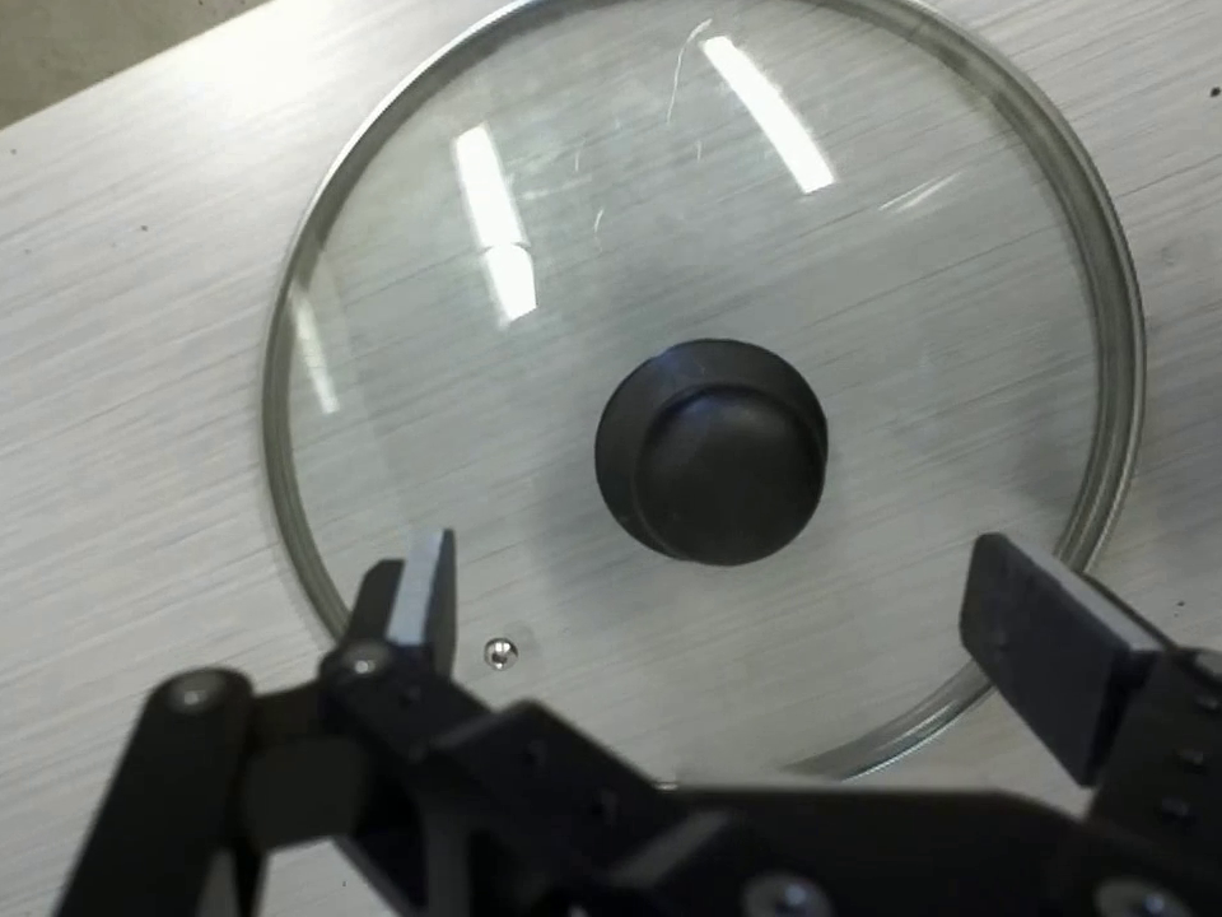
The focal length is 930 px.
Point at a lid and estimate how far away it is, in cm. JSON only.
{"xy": [709, 403], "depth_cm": 21.8}
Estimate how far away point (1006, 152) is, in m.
0.252
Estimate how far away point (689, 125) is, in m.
0.249
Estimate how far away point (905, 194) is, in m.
0.255
